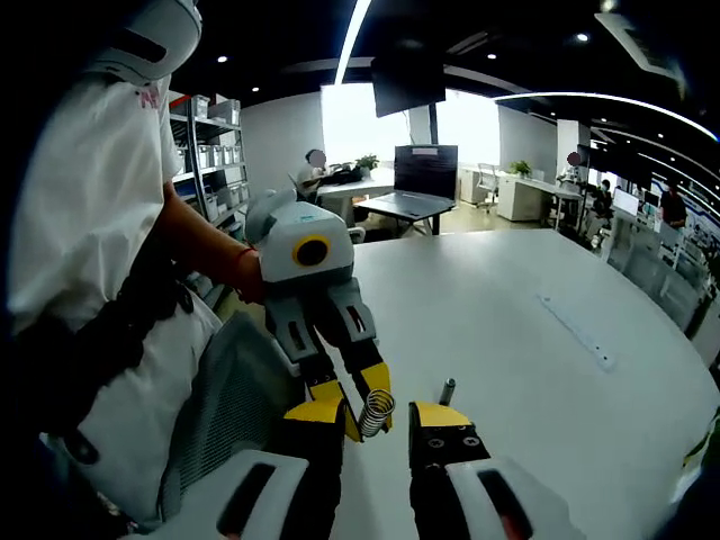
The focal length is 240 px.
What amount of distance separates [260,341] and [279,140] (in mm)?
4260

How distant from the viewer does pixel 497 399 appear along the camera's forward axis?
0.308 m

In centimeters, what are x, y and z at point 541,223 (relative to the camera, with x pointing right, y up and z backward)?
(307.8, 116.1, -338.8)

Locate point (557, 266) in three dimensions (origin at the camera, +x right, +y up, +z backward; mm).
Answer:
(649, 76, -643)

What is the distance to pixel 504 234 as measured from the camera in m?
0.880

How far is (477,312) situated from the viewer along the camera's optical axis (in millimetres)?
491

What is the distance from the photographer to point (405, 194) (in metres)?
1.038

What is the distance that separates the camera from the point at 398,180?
1034mm

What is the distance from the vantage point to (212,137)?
7.143 ft

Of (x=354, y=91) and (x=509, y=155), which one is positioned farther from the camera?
(x=509, y=155)

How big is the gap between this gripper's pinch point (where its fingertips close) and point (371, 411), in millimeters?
20

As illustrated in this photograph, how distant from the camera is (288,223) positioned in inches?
6.09

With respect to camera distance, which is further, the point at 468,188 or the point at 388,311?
the point at 468,188

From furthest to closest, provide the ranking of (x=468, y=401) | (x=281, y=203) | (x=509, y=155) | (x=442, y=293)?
(x=509, y=155) > (x=442, y=293) > (x=468, y=401) > (x=281, y=203)

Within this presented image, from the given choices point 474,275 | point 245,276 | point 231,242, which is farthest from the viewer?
point 474,275

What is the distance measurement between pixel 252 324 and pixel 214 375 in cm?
10.9

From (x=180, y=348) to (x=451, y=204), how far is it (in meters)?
0.933

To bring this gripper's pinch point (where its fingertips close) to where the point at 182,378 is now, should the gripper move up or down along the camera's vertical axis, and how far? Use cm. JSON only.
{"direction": "down", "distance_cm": 2.7}

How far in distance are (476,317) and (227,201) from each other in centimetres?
294.5

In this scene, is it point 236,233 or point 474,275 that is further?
point 236,233

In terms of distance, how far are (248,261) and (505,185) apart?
13.482ft

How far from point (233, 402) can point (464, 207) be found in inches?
175.34

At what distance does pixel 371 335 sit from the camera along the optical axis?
0.179 meters

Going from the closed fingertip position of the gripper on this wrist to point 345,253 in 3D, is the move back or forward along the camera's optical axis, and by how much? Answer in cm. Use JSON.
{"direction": "forward", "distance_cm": 5.9}

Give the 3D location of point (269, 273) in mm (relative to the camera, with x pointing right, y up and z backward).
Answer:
(-76, 10, -167)

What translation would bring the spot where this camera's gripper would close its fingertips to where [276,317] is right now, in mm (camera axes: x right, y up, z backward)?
(-77, 38, -49)

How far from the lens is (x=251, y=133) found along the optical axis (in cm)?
319.3
